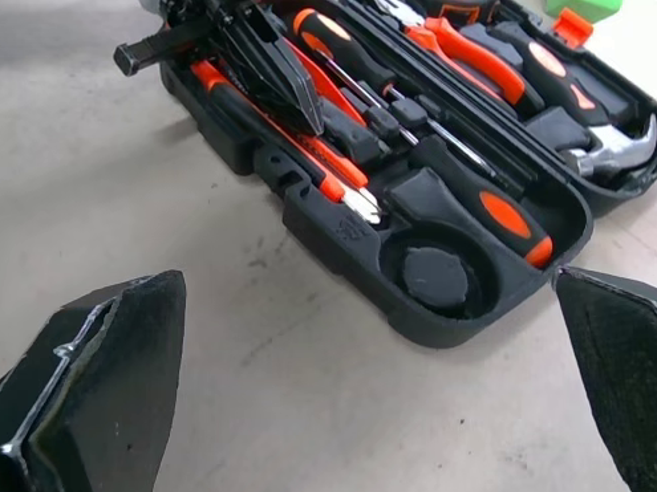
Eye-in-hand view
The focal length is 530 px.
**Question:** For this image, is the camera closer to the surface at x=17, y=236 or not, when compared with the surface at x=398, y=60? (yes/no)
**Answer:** yes

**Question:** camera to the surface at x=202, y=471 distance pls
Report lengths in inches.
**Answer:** about 7.4 inches

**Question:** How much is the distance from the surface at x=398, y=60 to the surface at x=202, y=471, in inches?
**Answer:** about 10.5 inches

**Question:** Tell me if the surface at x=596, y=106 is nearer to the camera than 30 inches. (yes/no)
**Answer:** yes

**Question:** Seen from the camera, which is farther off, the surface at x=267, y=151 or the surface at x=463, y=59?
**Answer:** the surface at x=463, y=59

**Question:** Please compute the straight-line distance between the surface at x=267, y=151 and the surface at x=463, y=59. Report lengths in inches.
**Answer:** about 7.2 inches

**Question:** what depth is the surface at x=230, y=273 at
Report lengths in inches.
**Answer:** about 9.4 inches

